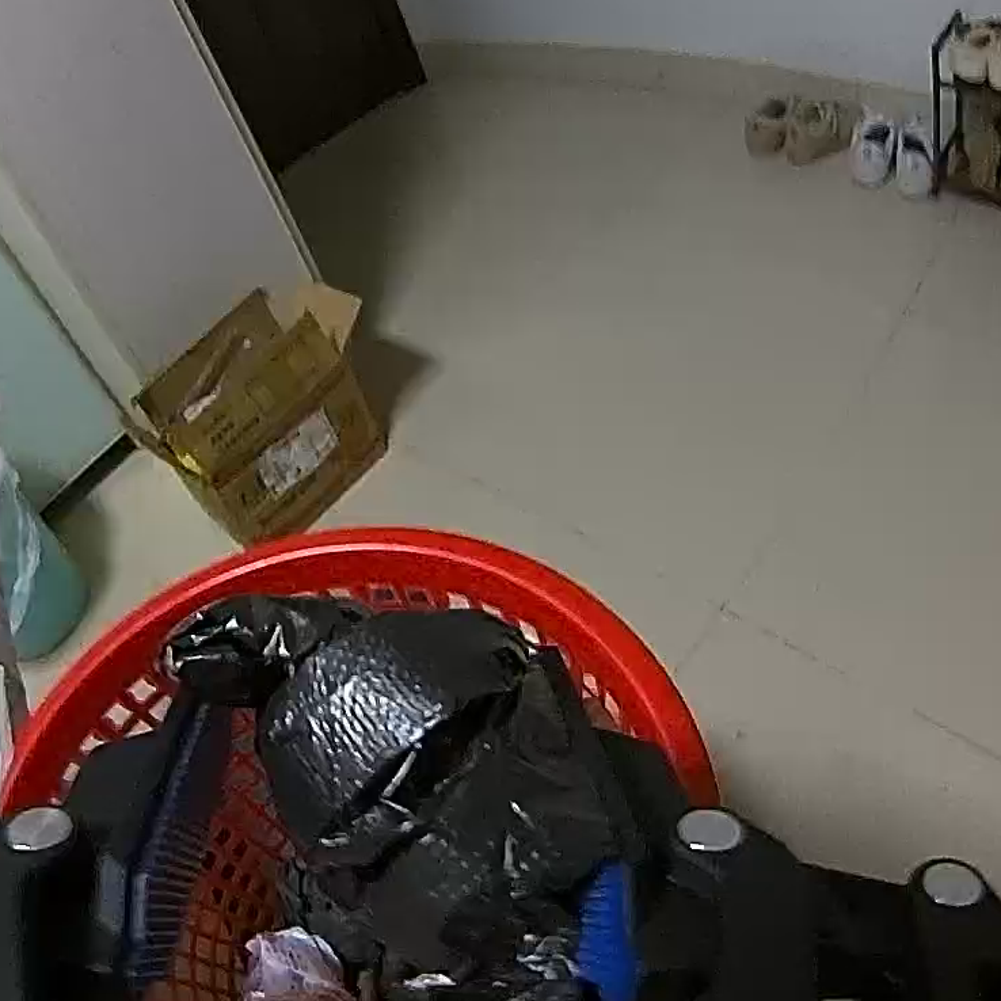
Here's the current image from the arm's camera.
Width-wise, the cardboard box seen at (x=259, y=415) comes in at 0.30m.
